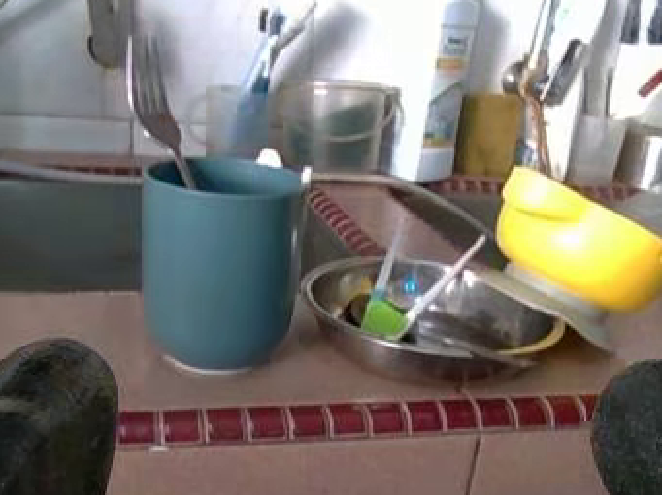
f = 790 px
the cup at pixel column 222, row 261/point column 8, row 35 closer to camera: the cup at pixel column 222, row 261
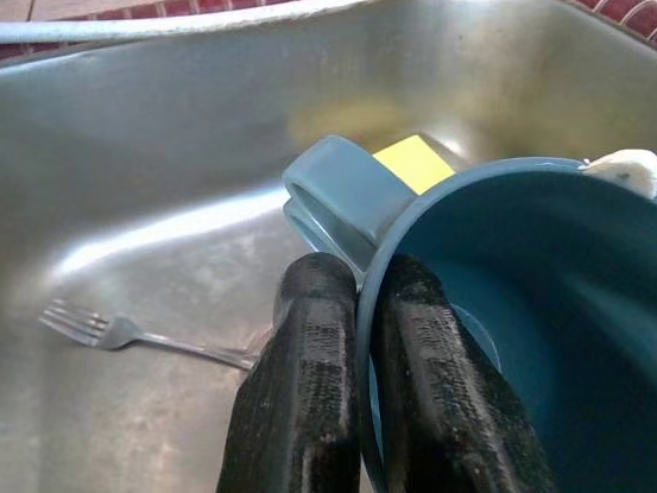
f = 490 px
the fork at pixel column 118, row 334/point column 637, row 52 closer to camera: point column 637, row 52
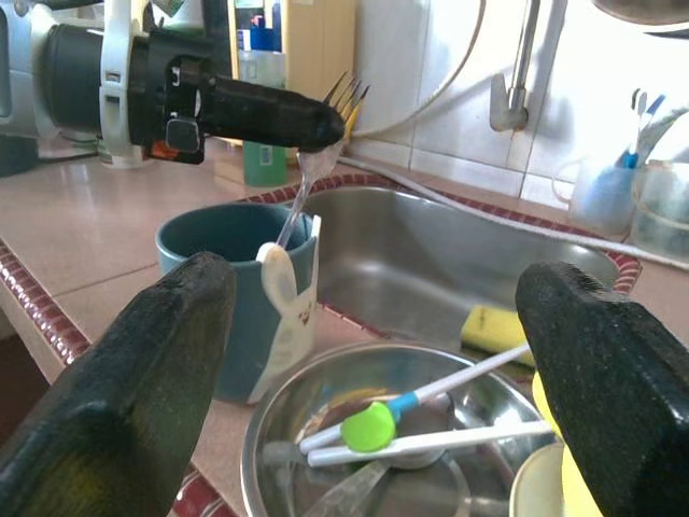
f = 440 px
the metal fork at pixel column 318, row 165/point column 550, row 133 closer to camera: the metal fork at pixel column 318, row 165
